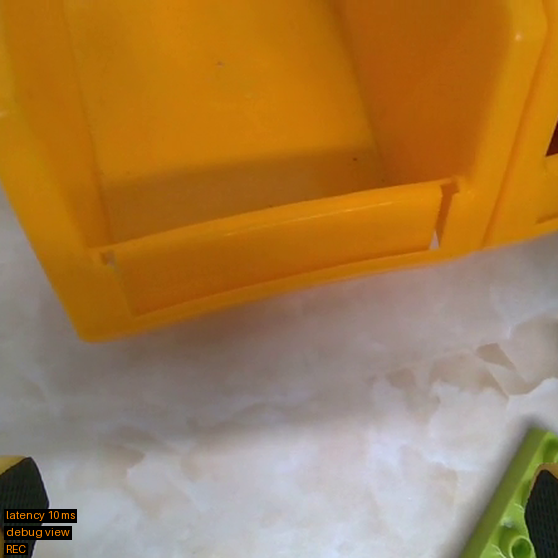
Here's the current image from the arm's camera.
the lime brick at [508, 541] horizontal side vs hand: right
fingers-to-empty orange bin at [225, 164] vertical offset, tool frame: 4 centimeters up
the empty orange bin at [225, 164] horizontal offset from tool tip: 2 centimeters to the left
